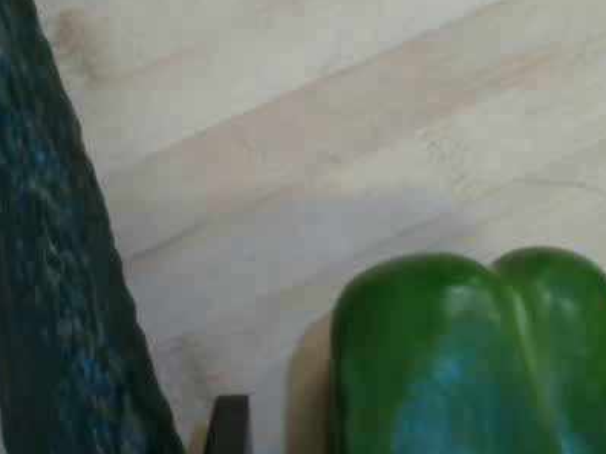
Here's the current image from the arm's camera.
[request] Could you tell me how far apart the spot at <276, 90> and the spot at <556, 51> really are (m)? Format: JSON
[reply] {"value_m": 0.078}
[request] The spot at <43, 278> — depth (m)? Format: JSON
[reply] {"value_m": 0.203}
[request] What depth would a depth sensor at the camera report for the spot at <361, 136> (m)? Format: JSON
[reply] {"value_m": 0.250}
[request] How far do you reckon the spot at <588, 300> is from the spot at <361, 136> (m)? Format: JSON
[reply] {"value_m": 0.086}
[request] Which lies at a shorter distance from the camera: the spot at <487, 58> or the spot at <588, 300>? Format: JSON
[reply] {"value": "spot at <588, 300>"}
[request] Given 0.59 m, is the spot at <276, 90> nearer the camera than that? Format: JSON
[reply] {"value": true}
